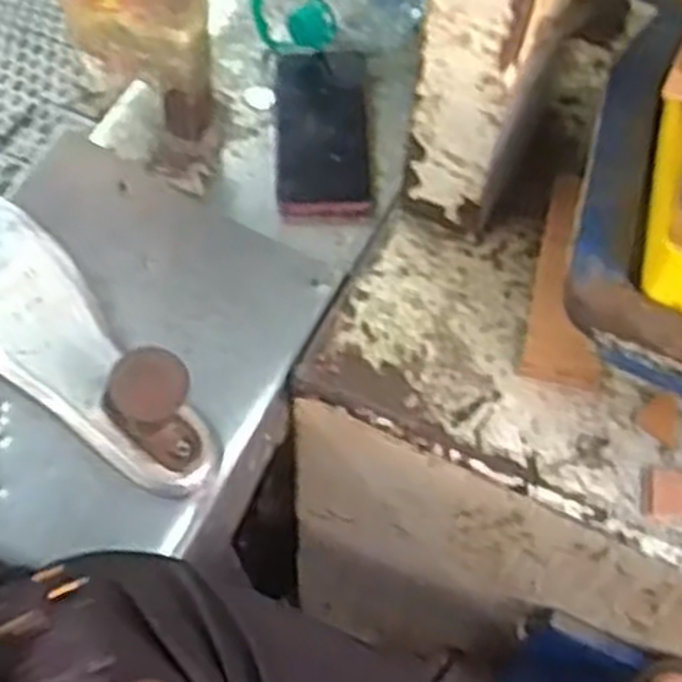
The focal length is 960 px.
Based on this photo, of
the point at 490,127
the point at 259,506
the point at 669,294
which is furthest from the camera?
the point at 259,506

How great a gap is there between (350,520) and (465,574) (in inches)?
4.25

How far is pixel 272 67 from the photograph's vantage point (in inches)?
32.61

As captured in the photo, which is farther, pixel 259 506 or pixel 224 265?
pixel 259 506

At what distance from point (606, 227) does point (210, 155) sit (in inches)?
13.56

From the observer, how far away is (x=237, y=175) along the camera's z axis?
767 millimetres

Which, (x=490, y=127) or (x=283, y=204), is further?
(x=283, y=204)

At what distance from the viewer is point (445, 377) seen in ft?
2.185

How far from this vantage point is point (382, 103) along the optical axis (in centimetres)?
79.2

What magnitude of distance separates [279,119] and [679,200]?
369 millimetres

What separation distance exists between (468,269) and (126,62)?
0.290 metres

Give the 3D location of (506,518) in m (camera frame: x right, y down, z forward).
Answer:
(0.116, 0.124, 0.672)

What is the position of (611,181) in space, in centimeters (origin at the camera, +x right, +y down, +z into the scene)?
(16.0, -9.4, 57.2)

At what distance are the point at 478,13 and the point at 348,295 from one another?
22.0 cm

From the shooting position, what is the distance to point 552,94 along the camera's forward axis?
0.799 metres

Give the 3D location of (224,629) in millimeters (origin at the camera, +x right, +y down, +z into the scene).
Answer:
(-59, 147, 486)

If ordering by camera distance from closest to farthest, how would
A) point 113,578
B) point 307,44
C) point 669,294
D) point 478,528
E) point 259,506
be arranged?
point 113,578, point 669,294, point 478,528, point 307,44, point 259,506

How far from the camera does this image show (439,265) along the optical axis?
2.351 ft

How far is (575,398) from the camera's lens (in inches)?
25.93

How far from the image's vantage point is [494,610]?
81.3 cm

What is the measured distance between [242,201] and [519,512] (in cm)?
31.5

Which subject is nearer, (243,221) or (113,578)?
(113,578)

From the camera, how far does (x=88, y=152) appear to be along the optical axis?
727 millimetres
